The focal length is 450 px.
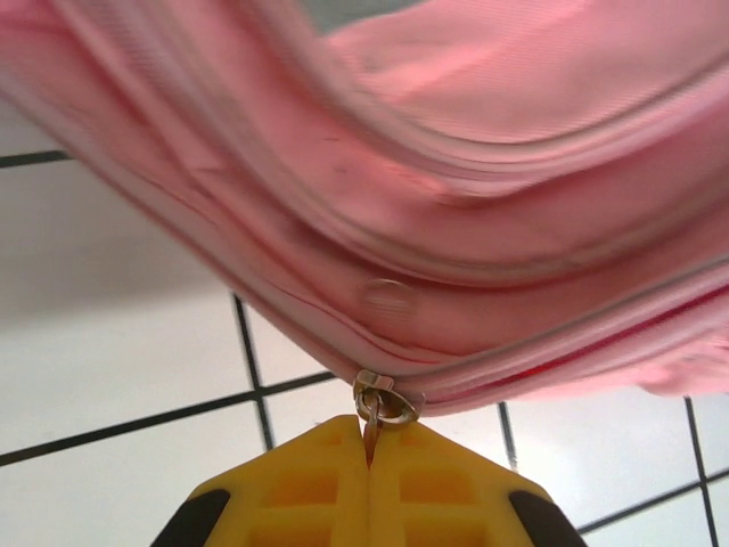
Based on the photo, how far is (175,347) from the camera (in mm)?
166

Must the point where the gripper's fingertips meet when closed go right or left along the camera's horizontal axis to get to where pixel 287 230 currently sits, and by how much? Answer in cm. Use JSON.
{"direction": "left", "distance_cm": 2.3}

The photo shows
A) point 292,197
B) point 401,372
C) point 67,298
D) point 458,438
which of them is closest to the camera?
point 401,372

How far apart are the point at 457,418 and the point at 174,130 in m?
0.153

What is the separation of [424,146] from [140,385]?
0.131 metres

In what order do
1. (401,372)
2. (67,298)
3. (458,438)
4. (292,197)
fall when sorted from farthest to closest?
(458,438)
(67,298)
(292,197)
(401,372)

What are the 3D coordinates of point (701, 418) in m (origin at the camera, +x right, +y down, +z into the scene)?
(0.169, 0.071, 0.222)

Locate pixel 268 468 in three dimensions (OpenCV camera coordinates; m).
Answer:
(-0.015, 0.030, 0.070)

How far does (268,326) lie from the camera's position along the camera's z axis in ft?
0.570

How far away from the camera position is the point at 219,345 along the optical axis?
170mm

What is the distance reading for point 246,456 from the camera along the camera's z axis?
0.172 m

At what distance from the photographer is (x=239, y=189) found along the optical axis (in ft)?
0.426

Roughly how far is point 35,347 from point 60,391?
18 millimetres

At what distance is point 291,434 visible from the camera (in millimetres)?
176

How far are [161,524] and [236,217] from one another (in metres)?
0.120

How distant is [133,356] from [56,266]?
0.136ft

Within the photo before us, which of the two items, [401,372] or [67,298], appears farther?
[67,298]

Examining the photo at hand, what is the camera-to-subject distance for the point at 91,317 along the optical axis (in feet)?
0.524

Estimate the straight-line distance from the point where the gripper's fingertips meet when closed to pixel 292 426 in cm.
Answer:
9.0

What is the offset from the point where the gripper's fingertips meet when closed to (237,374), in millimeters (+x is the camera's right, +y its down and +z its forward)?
(-49, 3, 78)

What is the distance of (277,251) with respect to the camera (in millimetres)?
131

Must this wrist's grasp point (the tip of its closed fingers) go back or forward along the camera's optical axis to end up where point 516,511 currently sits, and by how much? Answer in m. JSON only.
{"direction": "back", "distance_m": 0.035}

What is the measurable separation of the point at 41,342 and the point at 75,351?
11 mm

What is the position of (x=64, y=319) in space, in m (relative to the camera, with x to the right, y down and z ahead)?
(-0.105, 0.015, 0.158)

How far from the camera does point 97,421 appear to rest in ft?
0.524

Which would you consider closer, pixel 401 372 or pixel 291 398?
pixel 401 372

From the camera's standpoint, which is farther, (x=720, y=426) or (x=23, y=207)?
(x=720, y=426)
